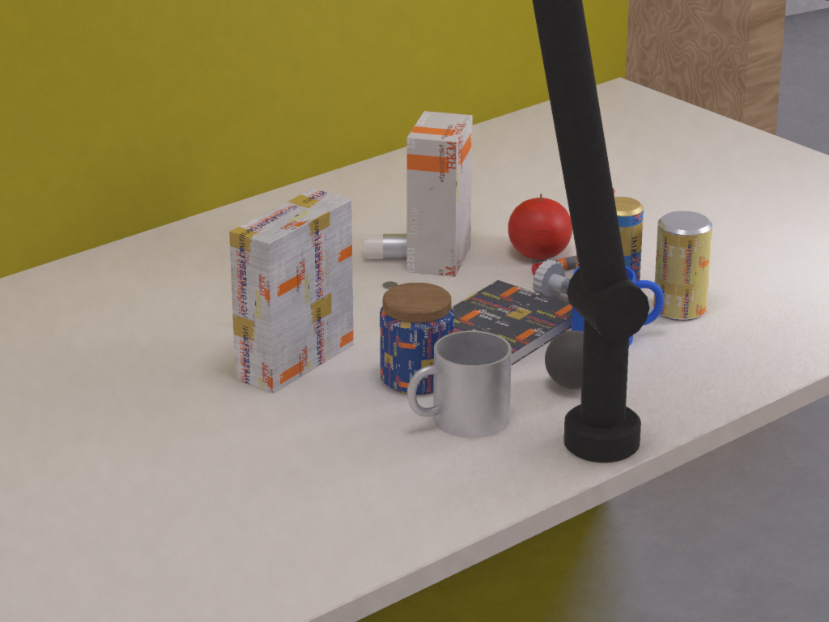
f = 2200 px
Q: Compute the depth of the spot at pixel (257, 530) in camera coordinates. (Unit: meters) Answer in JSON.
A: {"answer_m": 2.27}
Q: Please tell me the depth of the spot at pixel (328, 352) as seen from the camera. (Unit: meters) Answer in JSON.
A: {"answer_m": 2.60}
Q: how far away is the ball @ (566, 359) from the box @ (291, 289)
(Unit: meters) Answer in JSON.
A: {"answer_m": 0.32}
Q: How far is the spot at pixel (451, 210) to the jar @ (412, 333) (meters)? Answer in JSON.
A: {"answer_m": 0.32}
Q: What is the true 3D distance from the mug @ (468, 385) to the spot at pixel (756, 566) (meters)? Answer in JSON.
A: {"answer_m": 1.30}
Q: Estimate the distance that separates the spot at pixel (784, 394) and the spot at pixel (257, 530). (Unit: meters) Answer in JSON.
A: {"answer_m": 0.66}
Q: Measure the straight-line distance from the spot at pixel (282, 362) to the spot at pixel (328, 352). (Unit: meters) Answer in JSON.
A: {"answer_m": 0.09}
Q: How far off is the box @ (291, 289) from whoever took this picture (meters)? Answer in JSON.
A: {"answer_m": 2.51}
